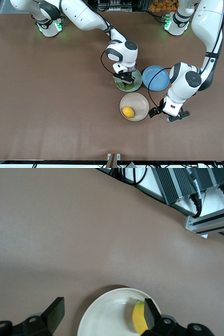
Query: In this picture, how far from the camera is the lemon at <139, 322>, in centimeters? Tell me briefly.
Result: Depth: 28.2cm.
Query: How far is point <158, 317> located from the lemon at <139, 322>, in centimeters? Tell me briefly.
Result: Estimated: 19.1cm.
Query: From the camera's viewpoint, is point <37, 316> closer in than point <187, 273>?
Result: Yes.
Query: Looking at this photo, is point <214, 314> or point <41, 295> farther from where the picture was taken? Tell me briefly.
Result: Point <214, 314>, by depth.
Query: For this image, is point <104, 259> less than 20cm away from the camera?
Result: No.
